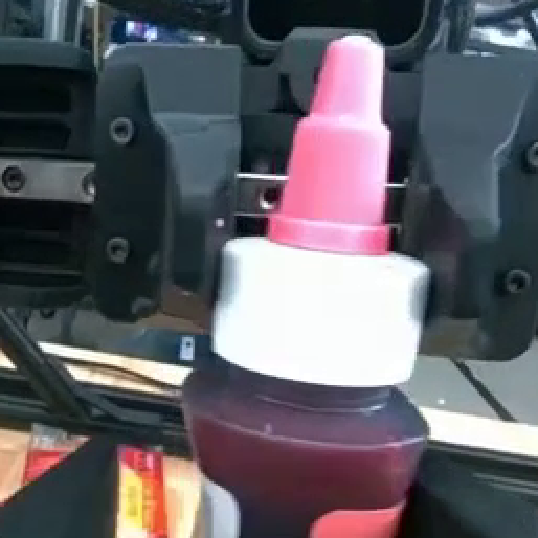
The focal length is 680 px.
Jaw opening for the pink nozzle?
1.1 cm
Depth reading at the pink nozzle?
[a] 3.6 cm [b] 16.5 cm [c] 1.7 cm [d] 7.7 cm
d
Estimate the distance between the camera and the bottle located at (306, 426).
[a] 11.8 cm [b] 7.5 cm
b
